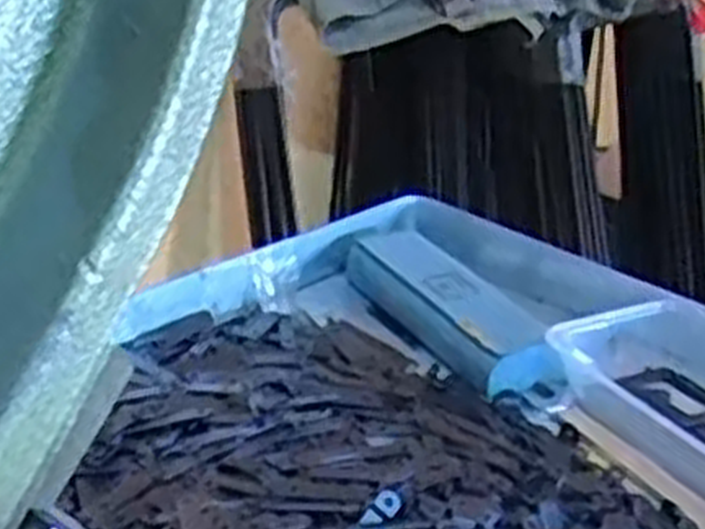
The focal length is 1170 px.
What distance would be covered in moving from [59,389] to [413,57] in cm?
140.5

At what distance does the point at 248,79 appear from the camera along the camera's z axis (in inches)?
60.30

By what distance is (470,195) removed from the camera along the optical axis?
5.556 feet

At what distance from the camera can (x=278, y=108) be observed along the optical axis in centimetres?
152.7

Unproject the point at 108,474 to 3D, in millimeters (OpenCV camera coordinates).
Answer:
(-113, 97, 539)

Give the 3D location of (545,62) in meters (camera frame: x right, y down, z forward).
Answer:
(0.255, -0.266, 1.557)

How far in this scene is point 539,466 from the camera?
0.594 meters

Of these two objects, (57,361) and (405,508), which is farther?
(405,508)

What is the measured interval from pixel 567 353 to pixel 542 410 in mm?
34

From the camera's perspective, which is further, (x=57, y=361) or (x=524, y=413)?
(x=524, y=413)

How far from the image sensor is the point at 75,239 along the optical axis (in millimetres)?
210

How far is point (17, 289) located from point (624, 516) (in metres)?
0.414

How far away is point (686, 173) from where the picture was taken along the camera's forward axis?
1.792 m

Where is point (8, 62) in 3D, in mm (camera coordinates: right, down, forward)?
(-64, -37, 213)

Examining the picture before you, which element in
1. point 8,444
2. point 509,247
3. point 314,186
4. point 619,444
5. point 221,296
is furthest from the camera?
point 314,186

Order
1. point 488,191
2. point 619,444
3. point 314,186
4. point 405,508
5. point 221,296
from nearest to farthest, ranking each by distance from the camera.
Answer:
point 405,508 → point 619,444 → point 221,296 → point 488,191 → point 314,186

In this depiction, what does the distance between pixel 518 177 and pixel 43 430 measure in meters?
1.470

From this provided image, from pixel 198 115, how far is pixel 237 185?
4.741 ft

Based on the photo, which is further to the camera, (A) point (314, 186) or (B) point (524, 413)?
(A) point (314, 186)

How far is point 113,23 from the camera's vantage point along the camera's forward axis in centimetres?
21.8

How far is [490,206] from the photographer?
1704 mm

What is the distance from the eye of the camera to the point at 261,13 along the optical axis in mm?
1496

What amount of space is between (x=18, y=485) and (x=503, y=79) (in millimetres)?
1471
